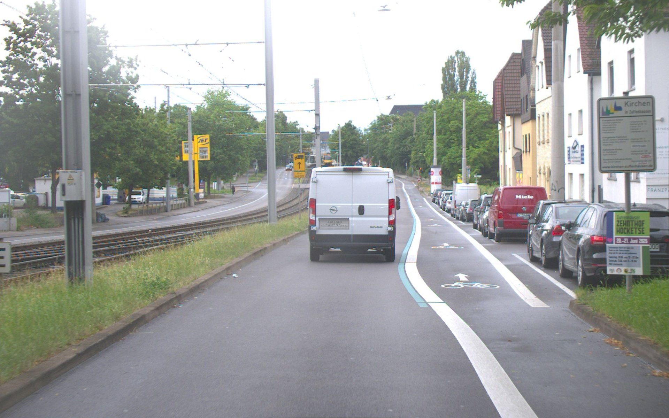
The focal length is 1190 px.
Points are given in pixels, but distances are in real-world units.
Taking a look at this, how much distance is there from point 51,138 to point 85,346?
2724 inches

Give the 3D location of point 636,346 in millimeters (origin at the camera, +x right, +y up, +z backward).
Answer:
(3049, -1415, -11963)

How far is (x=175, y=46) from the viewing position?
45766 mm

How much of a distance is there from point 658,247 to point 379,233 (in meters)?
8.97

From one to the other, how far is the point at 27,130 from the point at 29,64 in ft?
14.3

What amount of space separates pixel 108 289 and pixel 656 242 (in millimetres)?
8914

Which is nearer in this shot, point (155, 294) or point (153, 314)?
point (153, 314)

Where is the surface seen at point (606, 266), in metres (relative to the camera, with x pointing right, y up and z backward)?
(4.34, -0.97, -18.87)

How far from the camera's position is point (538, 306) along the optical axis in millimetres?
17261

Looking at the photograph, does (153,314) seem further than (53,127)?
No

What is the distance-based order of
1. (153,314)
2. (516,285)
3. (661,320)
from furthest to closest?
1. (516,285)
2. (153,314)
3. (661,320)

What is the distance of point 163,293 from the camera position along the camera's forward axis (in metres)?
16.0

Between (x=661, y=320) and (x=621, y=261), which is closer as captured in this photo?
(x=661, y=320)

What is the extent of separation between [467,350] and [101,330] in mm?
3712

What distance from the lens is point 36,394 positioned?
8.69m

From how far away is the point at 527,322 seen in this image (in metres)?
15.1

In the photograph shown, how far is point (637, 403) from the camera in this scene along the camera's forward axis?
9.01m

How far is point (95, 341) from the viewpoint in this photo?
37.7 feet

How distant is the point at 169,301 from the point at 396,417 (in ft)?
26.5

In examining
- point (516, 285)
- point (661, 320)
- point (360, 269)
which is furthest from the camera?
point (360, 269)

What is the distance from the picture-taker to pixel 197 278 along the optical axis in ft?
65.7

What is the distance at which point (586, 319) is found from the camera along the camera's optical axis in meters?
15.5

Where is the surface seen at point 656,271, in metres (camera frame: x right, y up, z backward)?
(5.16, -1.05, -18.97)
